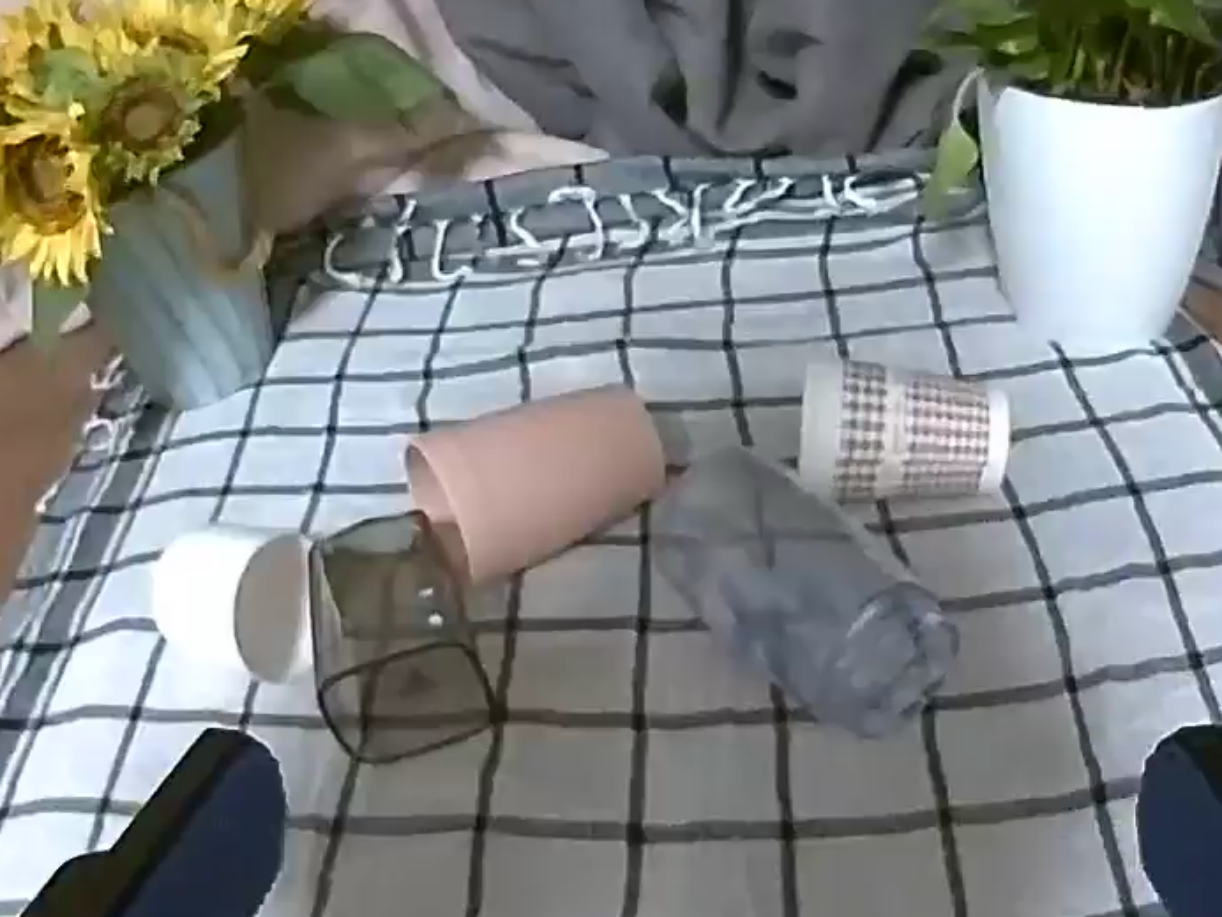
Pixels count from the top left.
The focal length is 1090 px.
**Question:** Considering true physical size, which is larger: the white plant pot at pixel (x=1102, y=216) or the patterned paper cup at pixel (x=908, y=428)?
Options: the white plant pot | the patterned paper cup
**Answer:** the white plant pot

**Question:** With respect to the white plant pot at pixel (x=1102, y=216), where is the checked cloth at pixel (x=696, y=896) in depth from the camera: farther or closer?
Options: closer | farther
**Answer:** closer

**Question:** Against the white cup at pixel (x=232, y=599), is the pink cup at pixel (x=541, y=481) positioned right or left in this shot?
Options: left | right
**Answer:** right

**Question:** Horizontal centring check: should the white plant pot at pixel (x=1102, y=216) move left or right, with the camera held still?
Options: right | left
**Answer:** left

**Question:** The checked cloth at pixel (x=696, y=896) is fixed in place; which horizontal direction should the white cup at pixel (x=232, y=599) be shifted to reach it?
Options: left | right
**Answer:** right

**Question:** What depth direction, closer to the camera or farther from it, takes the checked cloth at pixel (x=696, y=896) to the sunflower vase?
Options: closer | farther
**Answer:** farther

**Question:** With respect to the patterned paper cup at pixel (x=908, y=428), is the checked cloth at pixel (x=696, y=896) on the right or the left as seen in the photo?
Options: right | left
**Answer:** left

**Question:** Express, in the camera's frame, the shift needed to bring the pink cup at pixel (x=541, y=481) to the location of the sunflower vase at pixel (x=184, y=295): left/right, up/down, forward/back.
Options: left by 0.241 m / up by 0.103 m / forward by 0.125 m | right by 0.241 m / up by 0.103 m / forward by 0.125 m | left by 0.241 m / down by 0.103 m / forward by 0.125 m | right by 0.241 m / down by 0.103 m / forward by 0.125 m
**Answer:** left by 0.241 m / up by 0.103 m / forward by 0.125 m

